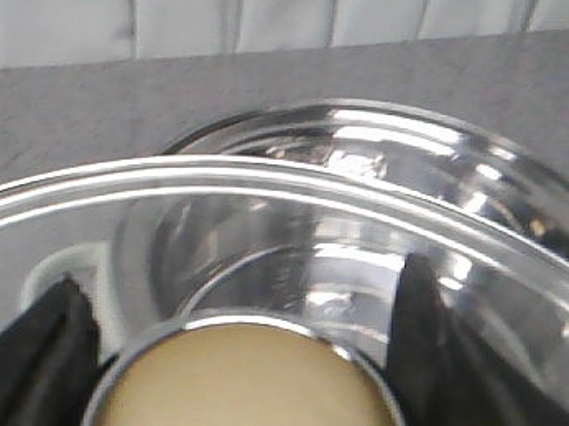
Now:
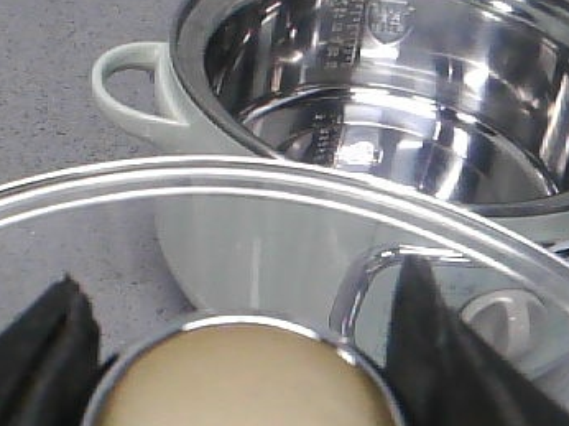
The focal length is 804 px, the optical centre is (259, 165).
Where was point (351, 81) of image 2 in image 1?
[315, 237]
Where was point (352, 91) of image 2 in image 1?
[317, 247]
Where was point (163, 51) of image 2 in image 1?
[104, 255]
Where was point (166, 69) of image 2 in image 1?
[105, 287]
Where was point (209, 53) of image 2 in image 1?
[156, 250]
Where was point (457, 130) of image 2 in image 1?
hidden
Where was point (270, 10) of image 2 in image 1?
hidden
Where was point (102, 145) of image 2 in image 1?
hidden
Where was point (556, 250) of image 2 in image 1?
out of view
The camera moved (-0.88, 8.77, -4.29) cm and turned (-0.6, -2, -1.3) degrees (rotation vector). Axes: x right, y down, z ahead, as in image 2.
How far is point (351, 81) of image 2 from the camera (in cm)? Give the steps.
In image 1: (315, 237)
Lens distortion: small
Without the rotation = (315, 237) rotated by (0.6, 2, 1.3) degrees = (342, 230)
Disparity in y = 230 - 81 = 149 px
Pixels from centre = 230 - 165 = 65 px
Depth = (focal length · move down - pixels from centre · move ahead) / disparity = (804 · 8.77 - 65 · (-4.29)) / 149 = (7051.08 - (-278.85)) / 149 = 7329.93 / 149 = 49.2 cm
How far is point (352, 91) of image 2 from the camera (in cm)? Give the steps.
In image 1: (317, 247)
Lens distortion: small
Without the rotation = (317, 247) rotated by (0.6, 2, 1.3) degrees = (343, 240)
Disparity in y = 240 - 91 = 149 px
Pixels from centre = 240 - 165 = 75 px
Depth = (focal length · move down - pixels from centre · move ahead) / disparity = (804 · 8.77 - 75 · (-4.29)) / 149 = (7051.08 - (-321.75)) / 149 = 7372.83 / 149 = 49.5 cm
